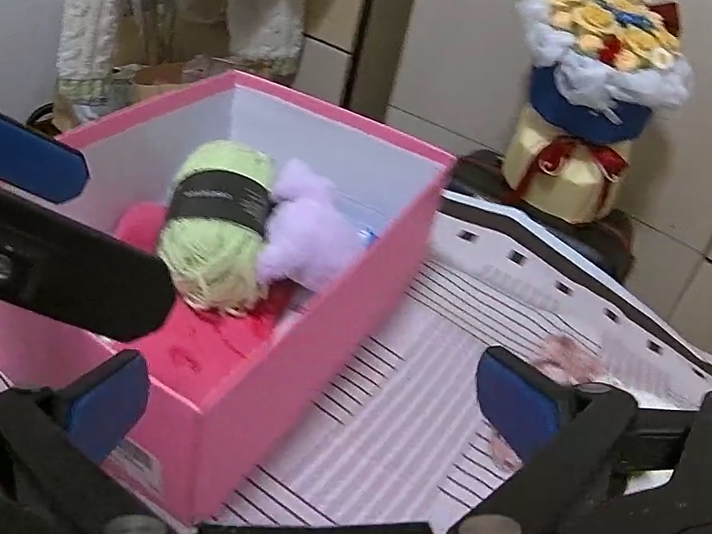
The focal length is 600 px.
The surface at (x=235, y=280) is 52 millimeters above the table.
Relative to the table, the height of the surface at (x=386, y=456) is 0 millimeters.
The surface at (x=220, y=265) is 62 millimeters above the table.
